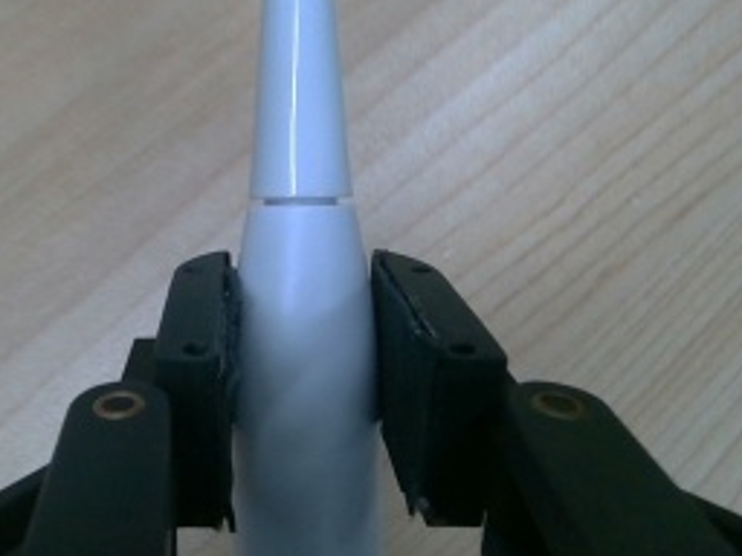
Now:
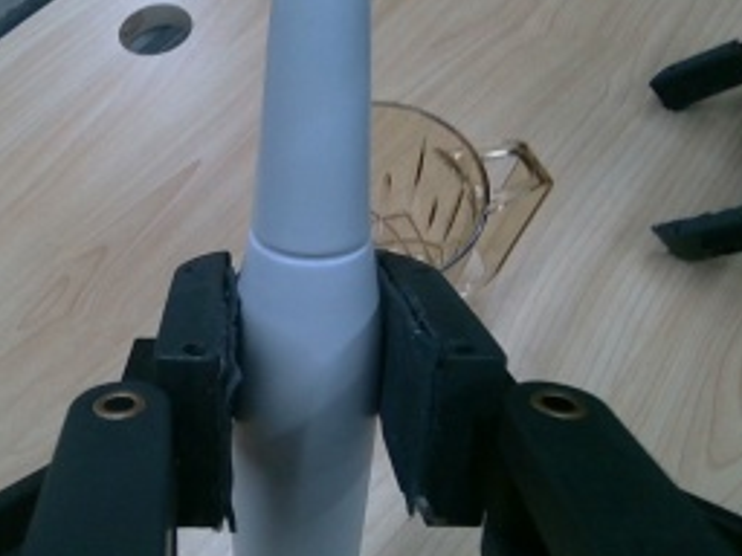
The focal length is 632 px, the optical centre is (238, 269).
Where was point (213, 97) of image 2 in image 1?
out of view
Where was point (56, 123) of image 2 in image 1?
out of view
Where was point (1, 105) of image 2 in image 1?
out of view
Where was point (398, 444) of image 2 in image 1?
on the gripper
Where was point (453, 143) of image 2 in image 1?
out of view
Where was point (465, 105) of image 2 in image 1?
out of view
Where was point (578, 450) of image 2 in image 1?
on the gripper
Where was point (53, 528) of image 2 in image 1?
on the gripper
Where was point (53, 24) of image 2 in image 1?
out of view
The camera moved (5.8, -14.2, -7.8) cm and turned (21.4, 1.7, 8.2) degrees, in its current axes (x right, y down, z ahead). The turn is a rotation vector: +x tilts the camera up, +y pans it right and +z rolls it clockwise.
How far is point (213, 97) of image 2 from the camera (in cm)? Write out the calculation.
Match in image 1: out of view, so can't triangulate
Estimated depth ≈ 38.0 cm
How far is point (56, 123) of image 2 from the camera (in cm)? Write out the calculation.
Match in image 1: out of view, so can't triangulate
Estimated depth ≈ 38.4 cm
